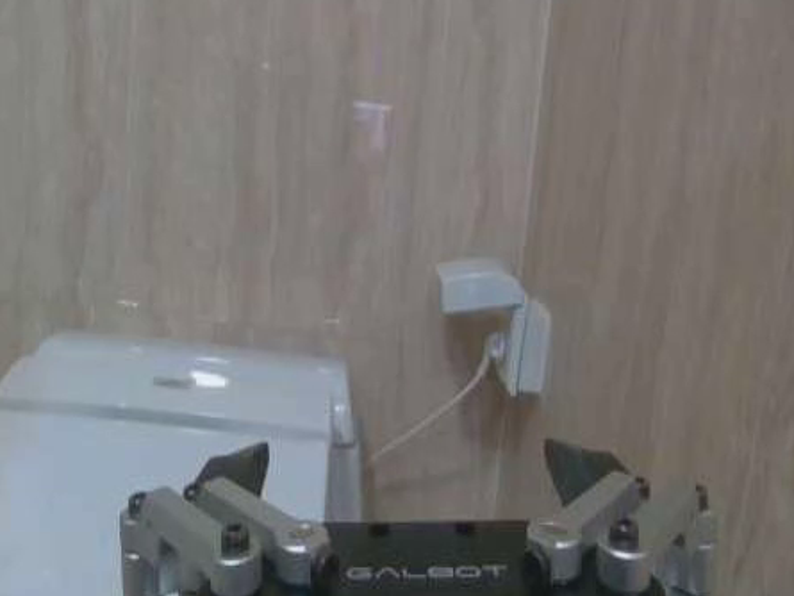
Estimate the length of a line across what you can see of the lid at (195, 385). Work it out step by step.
Actual size ≈ 39.3 cm
Opposite edges: (13, 366), (348, 402)
Apparent size = sqrt((348 - 13)^2 + (402 - 366)^2) = 337 px
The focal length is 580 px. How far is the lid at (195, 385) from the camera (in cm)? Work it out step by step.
Depth = focal length * actual size / apparent size = 580 * 39.3 / 337 = 67.6 cm
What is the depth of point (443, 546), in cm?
14.2
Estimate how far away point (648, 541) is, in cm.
13.6
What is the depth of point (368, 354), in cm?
94.6
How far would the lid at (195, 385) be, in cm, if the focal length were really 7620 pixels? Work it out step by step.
Depth = focal length * actual size / apparent size = 7620 * 39.3 / 337 = 888.6 cm
